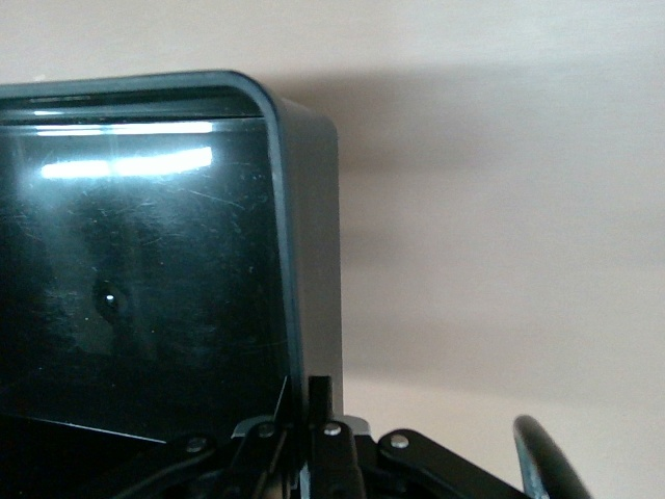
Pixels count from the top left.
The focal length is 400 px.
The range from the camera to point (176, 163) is 21.1 cm.
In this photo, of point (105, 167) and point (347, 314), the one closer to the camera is point (105, 167).
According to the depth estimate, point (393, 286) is 33.1 cm from the camera.
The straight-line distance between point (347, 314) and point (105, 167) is 21.5 cm.
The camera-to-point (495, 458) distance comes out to 37.4 cm.
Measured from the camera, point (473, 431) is 36.9 cm away.
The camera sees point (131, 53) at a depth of 30.6 cm.
